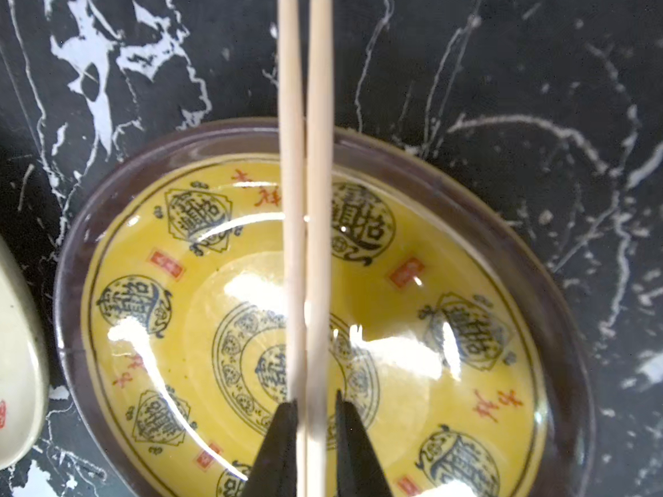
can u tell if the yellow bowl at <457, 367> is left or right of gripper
Right!
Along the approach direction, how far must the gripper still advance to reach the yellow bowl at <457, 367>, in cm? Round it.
Estimated 1 cm.
